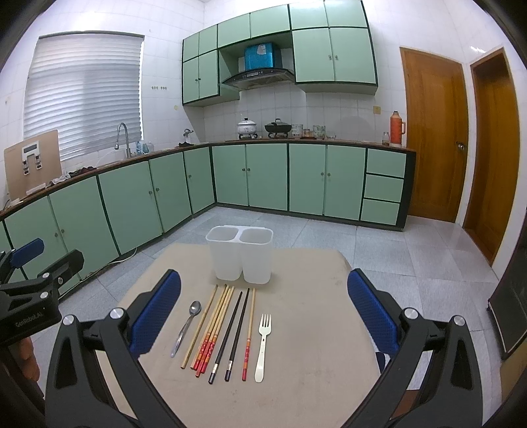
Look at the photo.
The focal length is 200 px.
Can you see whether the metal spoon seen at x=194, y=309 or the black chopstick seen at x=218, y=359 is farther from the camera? metal spoon
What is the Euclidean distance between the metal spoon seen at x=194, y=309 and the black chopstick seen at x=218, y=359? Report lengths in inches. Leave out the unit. 5.4
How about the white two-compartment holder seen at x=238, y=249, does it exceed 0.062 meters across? Yes
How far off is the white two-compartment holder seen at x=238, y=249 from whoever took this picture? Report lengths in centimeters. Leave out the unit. 44.0
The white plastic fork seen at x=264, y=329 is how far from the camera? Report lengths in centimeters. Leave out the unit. 34.8
